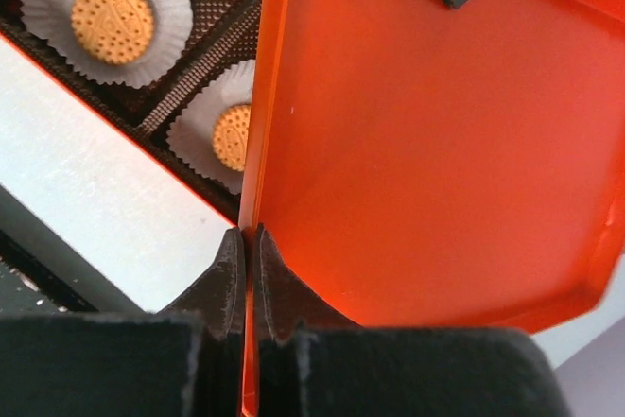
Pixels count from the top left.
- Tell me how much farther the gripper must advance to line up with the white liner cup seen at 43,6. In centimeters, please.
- ~14.5 centimeters
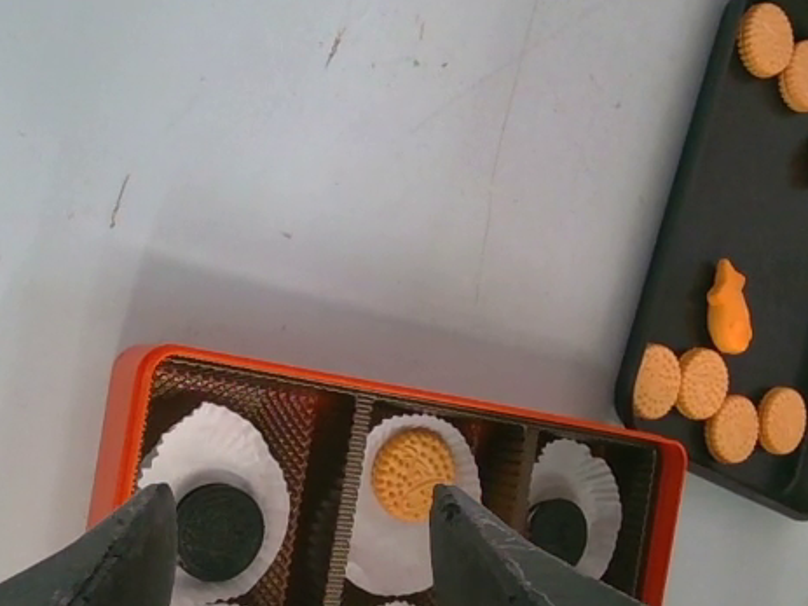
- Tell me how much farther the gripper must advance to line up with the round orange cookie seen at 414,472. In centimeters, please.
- ~14.6 centimeters
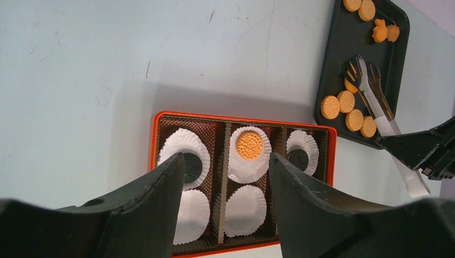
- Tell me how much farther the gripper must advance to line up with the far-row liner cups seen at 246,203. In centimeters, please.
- ~7.3 centimeters
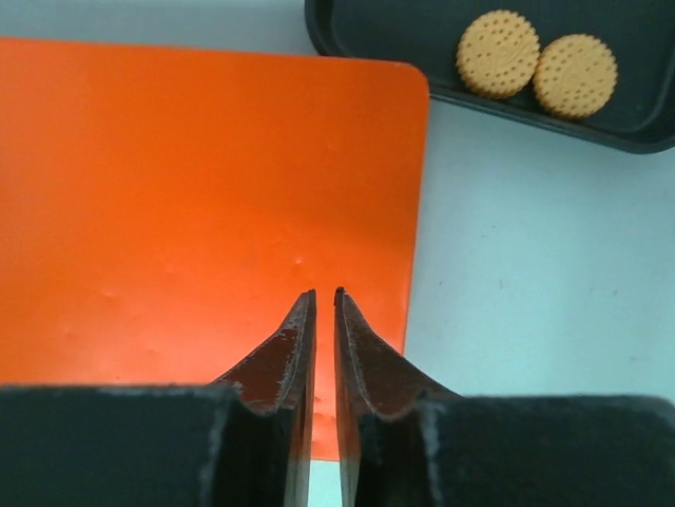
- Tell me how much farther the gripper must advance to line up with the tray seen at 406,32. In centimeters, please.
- ~19.6 centimeters
